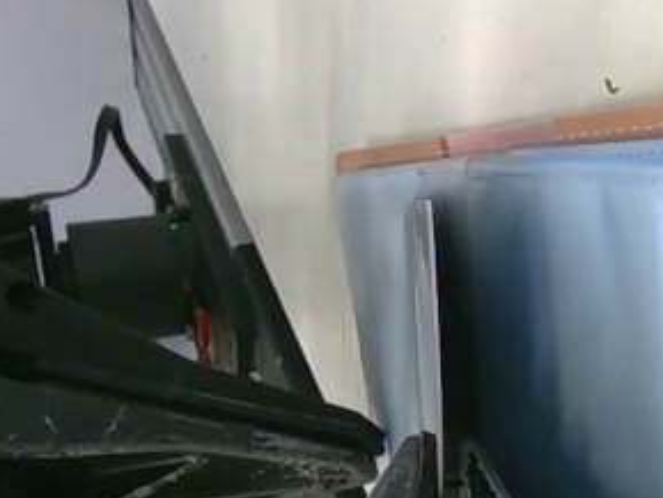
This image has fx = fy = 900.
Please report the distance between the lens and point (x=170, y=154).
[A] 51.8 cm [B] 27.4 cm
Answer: [A]
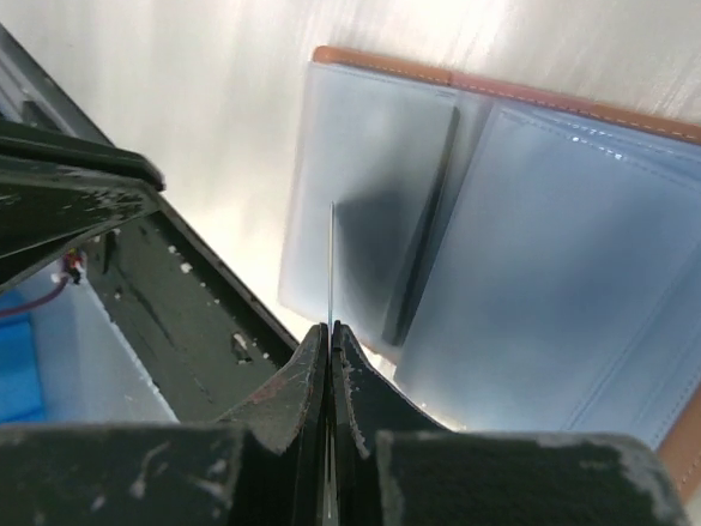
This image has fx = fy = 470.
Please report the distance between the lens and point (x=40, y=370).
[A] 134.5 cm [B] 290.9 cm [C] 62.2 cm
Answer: [C]
